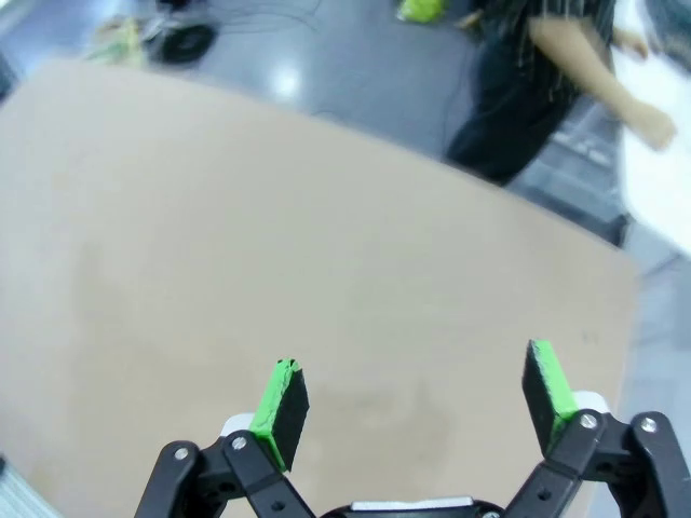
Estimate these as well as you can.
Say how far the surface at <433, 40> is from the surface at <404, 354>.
2307 mm

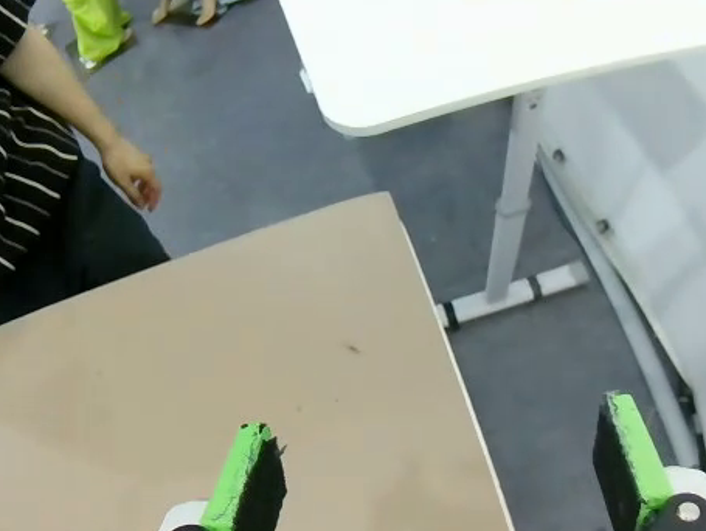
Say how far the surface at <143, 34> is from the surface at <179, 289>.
2305 mm

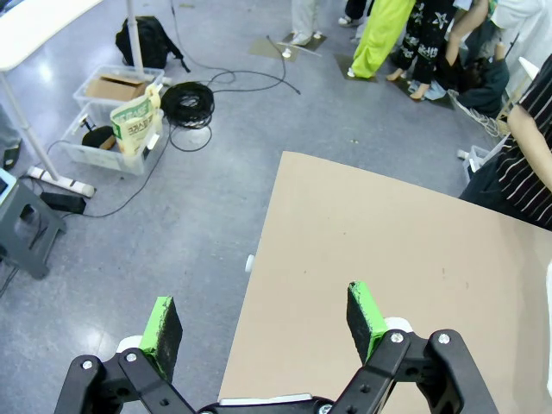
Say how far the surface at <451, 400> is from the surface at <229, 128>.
1946 mm

